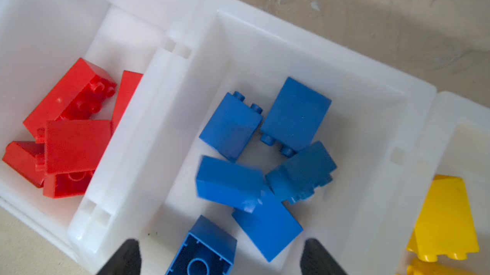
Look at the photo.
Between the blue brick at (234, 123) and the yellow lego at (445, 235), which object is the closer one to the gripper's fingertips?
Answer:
the blue brick
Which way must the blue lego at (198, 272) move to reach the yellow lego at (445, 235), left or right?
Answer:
right
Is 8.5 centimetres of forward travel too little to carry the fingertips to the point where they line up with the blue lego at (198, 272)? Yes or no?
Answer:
no
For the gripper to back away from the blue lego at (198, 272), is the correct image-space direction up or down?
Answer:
up
